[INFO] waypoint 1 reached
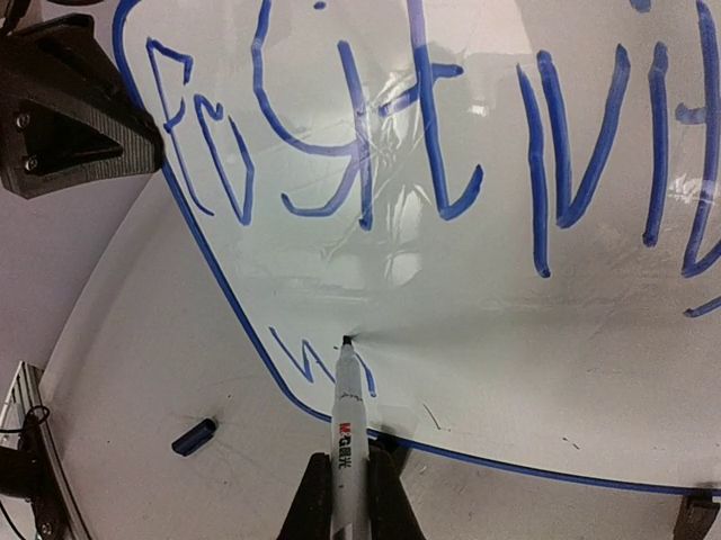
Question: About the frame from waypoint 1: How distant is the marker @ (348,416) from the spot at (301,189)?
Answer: About 67 millimeters.

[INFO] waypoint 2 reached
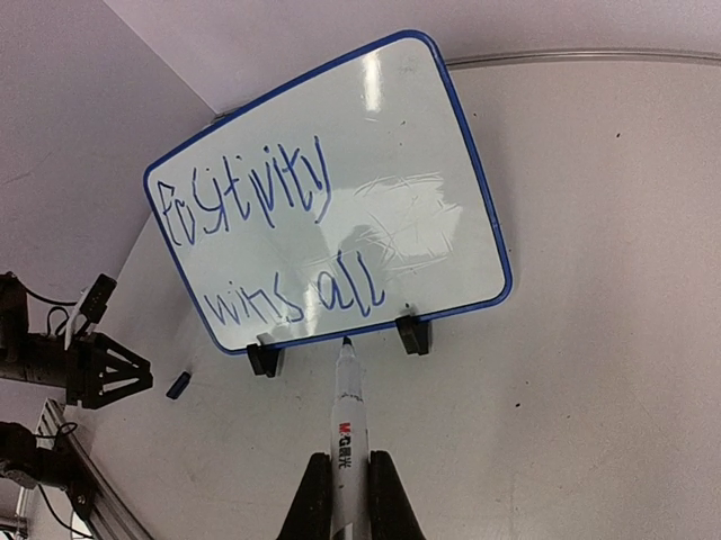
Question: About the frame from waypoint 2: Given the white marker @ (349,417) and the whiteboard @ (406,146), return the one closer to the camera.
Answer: The white marker.

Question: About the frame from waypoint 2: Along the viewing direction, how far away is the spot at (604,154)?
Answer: About 310 millimeters.

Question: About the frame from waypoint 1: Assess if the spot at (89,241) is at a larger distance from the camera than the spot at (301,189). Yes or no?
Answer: Yes.

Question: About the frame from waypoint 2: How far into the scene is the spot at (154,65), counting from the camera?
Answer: About 704 millimeters.

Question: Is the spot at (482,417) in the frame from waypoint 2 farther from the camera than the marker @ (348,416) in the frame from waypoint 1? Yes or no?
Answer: Yes.

